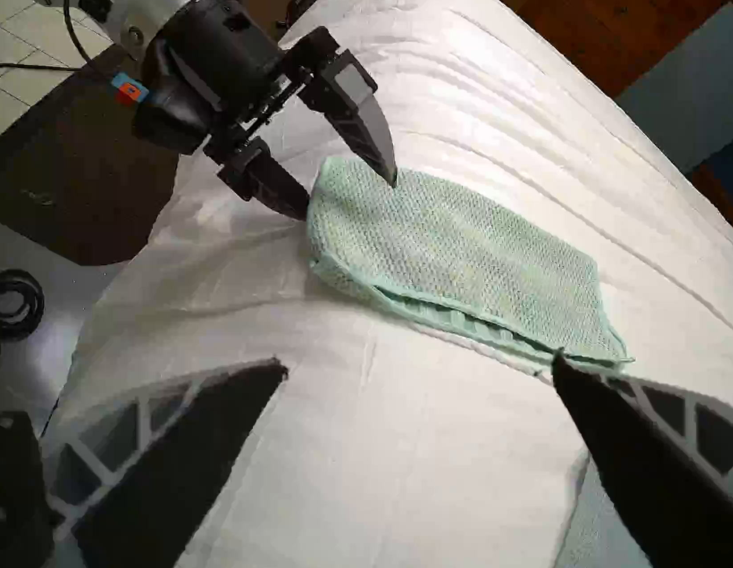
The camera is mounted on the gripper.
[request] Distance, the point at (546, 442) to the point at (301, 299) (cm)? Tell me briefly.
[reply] Roughly 18.2 centimetres in a straight line.
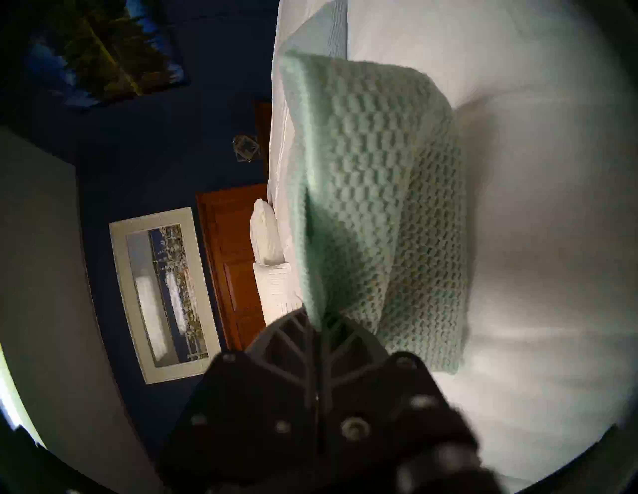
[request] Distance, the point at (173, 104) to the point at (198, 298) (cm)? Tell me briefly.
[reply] Roughly 149.8 centimetres in a straight line.
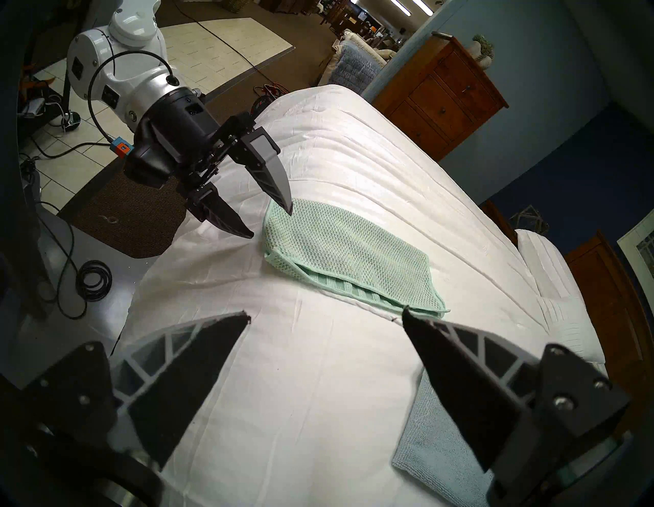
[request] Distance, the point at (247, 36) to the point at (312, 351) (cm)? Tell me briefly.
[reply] Roughly 395.9 centimetres in a straight line.
